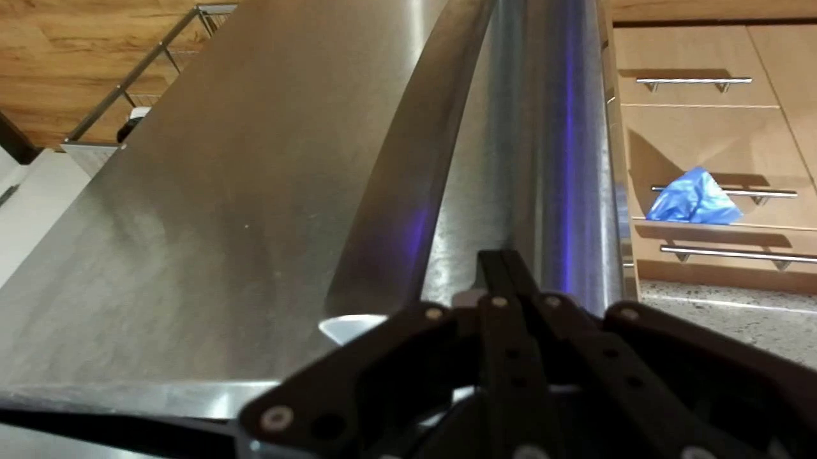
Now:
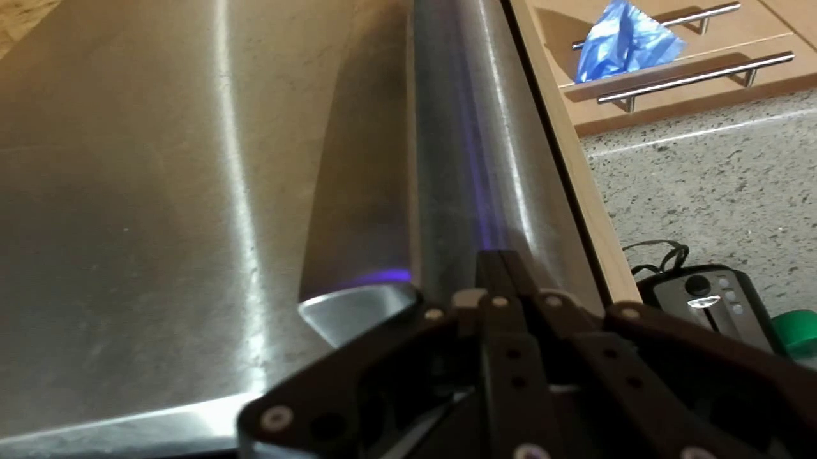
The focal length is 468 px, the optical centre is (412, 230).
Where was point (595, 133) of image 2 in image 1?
[651, 278]
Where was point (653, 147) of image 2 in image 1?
[692, 304]
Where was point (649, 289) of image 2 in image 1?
hidden
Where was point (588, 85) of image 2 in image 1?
[656, 224]
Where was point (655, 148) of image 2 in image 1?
[694, 305]
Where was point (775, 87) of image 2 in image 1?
[804, 278]
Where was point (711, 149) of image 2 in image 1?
[736, 317]
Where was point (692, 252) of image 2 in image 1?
hidden
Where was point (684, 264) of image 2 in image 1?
hidden
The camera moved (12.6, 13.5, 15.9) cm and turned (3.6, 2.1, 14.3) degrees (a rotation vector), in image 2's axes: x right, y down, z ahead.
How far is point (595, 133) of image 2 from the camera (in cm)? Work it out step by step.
In image 1: (651, 278)
Lens distortion: small
With the camera's turn undone = (651, 278) rotated by (-3.6, -2.1, -14.3) degrees = (639, 249)
Disparity in y = 249 - 133 = 116 px
Pixels from centre = 249 - 230 = 19 px
Depth = (focal length · move down - pixels from centre · move ahead) / disparity = (468 · 13.5 - 19 · 15.9) / 116 = (6318 - 302.1) / 116 = 6015.9 / 116 = 51.9 cm
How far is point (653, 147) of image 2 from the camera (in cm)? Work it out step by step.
In image 1: (692, 304)
Lens distortion: small
With the camera's turn undone = (692, 304) rotated by (-3.6, -2.1, -14.3) degrees = (684, 263)
Disparity in y = 263 - 147 = 116 px
Pixels from centre = 263 - 230 = 33 px
Depth = (focal length · move down - pixels from centre · move ahead) / disparity = (468 · 13.5 - 33 · 15.9) / 116 = (6318 - 524.7) / 116 = 5793.3 / 116 = 49.9 cm
